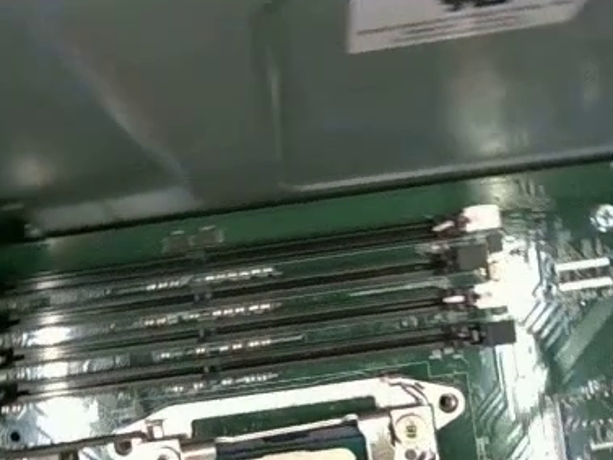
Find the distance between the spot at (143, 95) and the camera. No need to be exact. 4 in.
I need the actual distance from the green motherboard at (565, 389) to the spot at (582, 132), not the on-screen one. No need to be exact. 3 in.
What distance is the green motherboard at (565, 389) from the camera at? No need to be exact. 7 in.
